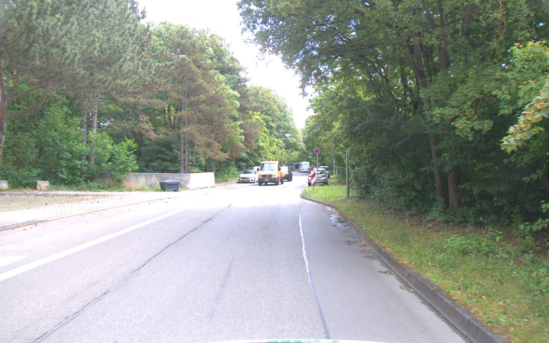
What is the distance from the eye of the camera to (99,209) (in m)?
16.8

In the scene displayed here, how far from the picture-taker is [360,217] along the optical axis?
1262 cm

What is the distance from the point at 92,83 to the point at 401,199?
47.9 ft

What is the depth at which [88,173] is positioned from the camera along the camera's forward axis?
26.7m

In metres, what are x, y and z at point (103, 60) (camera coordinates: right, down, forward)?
(-8.07, -4.74, 21.19)

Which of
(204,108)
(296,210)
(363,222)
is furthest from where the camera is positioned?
(204,108)

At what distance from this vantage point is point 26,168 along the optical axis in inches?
944

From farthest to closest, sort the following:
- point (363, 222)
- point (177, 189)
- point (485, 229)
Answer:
point (177, 189)
point (363, 222)
point (485, 229)

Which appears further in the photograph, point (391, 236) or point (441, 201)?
point (441, 201)

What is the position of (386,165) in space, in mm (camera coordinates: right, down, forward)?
(3248, -100, 14011)

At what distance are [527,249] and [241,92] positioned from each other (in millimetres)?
43903

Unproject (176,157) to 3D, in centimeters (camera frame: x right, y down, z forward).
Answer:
(-908, -98, 4078)

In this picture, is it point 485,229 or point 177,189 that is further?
point 177,189

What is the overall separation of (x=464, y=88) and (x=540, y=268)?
119 inches

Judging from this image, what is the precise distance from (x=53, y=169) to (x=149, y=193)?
545cm

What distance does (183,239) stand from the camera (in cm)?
1010

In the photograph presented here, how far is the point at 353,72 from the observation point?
54.8ft

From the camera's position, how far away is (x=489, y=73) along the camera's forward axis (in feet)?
23.1

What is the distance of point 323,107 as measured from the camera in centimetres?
3555

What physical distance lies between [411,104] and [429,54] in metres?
4.29

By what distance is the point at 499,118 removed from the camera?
7945mm

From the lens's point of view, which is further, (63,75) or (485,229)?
(63,75)

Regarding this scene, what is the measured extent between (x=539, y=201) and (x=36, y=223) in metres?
12.3
